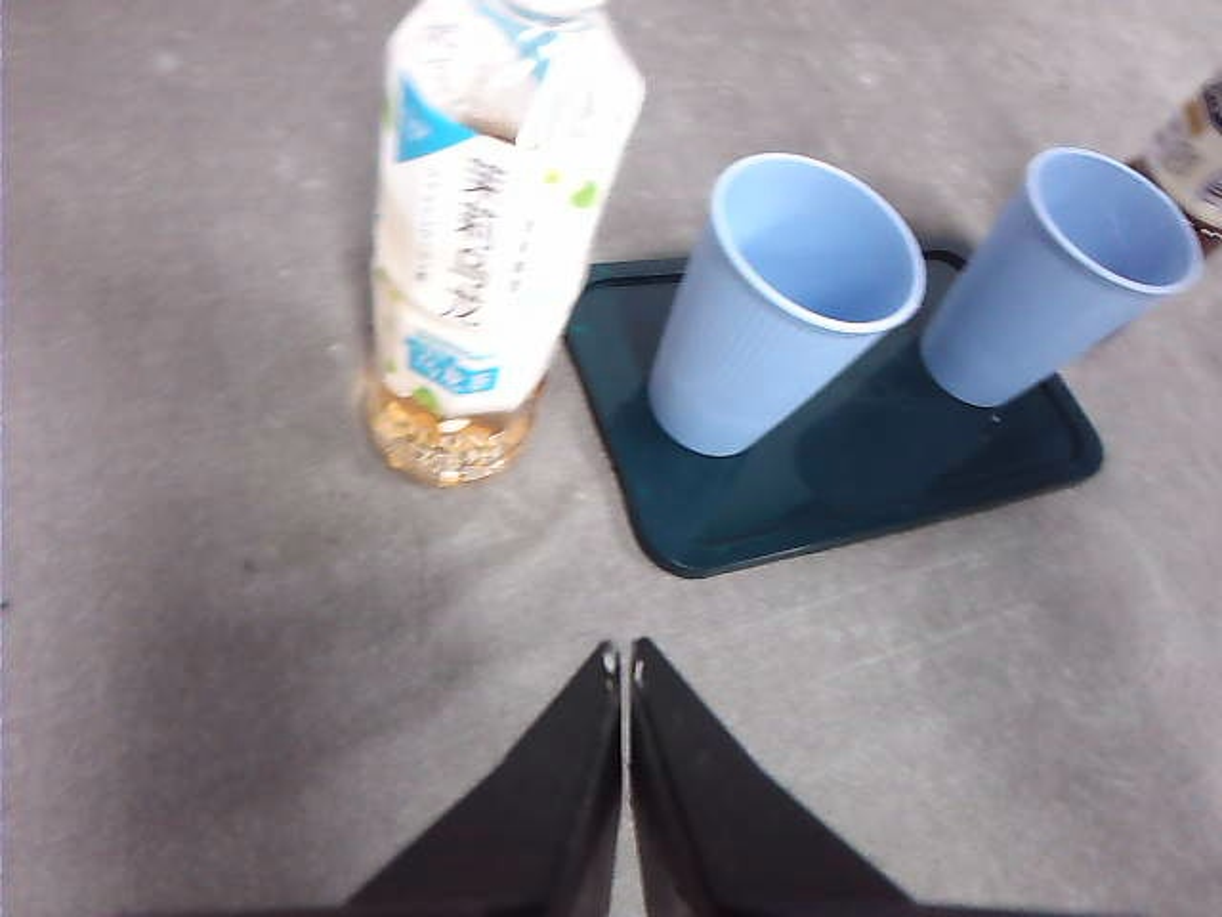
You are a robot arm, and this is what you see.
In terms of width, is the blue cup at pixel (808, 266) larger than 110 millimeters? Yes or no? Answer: no
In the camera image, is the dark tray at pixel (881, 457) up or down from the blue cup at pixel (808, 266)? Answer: down
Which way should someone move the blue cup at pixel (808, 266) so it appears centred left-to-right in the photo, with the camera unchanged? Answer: left
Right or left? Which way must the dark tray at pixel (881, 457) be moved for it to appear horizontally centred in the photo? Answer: left
